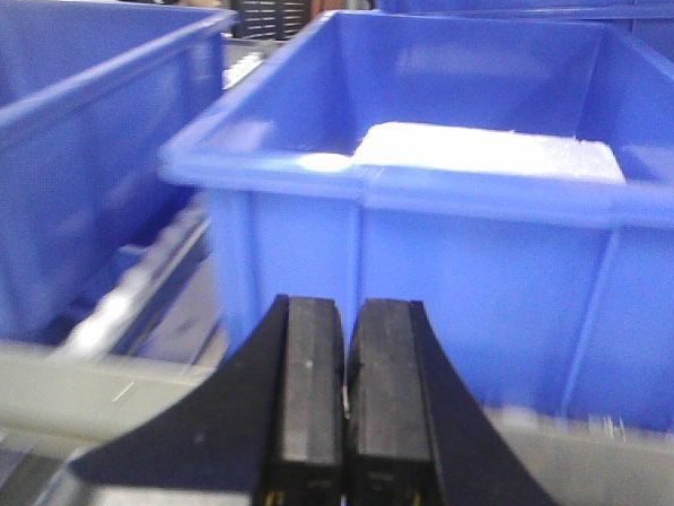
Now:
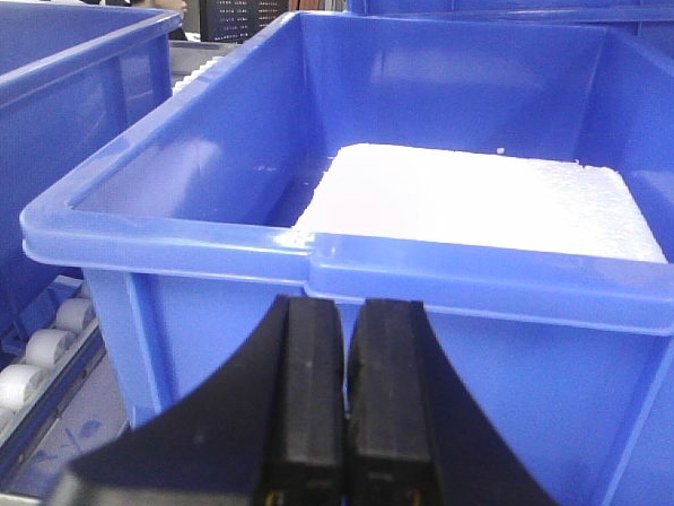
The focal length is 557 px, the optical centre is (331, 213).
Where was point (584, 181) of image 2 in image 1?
[578, 152]
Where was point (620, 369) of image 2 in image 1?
[579, 261]
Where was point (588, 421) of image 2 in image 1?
[559, 304]
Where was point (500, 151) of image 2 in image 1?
[511, 132]
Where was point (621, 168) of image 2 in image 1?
[612, 143]
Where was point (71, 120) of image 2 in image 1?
[155, 99]
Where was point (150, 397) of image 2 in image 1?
[241, 291]
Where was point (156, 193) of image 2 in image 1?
[241, 147]
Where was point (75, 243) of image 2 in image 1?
[205, 167]
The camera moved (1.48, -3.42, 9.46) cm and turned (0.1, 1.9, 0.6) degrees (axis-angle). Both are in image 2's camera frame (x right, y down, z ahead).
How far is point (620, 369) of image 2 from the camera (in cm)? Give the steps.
In image 1: (579, 261)
Lens distortion: small
Corrected for the turn = (579, 261) rotated by (-0.1, -1.9, -0.6) degrees = (558, 259)
Disparity in y = 259 - 369 = -110 px
Pixels from centre = 259 - 213 = 46 px
Depth = (focal length × move down - pixels from centre × move ahead) / disparity = (557 × (-3.42) - 46 × 9.46) / (-110) = (-1904.94 - 435.16) / (-110) = -2340.1 / (-110) = 21.3 cm
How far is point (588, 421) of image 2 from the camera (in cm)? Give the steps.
In image 1: (559, 304)
Lens distortion: small
Corrected for the turn = (559, 304) rotated by (-0.1, -1.9, -0.6) degrees = (539, 302)
Disparity in y = 302 - 421 = -119 px
Pixels from centre = 302 - 213 = 89 px
Depth = (focal length × move down - pixels from centre × move ahead) / disparity = (557 × (-3.42) - 89 × 9.46) / (-119) = (-1904.94 - 841.94) / (-119) = -2746.88 / (-119) = 23.1 cm
